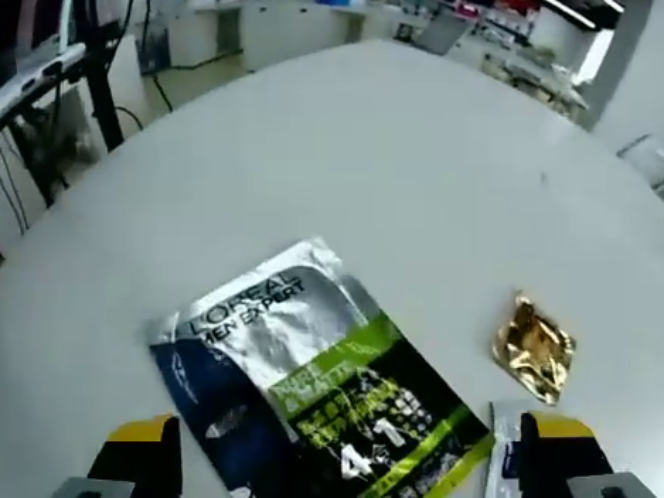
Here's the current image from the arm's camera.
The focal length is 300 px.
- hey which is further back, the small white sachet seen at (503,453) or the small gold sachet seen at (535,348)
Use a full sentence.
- Between the small white sachet seen at (503,453) and the small gold sachet seen at (535,348), the one lying at greater depth is the small gold sachet.
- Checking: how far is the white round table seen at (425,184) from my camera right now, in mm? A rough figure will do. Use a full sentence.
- From the lens, the white round table seen at (425,184) is about 243 mm away.
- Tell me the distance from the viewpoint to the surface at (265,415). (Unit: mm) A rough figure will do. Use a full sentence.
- In camera coordinates, the surface at (265,415) has a depth of 118 mm.
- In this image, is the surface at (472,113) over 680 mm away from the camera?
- Nope.
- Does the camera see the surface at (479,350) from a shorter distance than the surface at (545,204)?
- Yep.
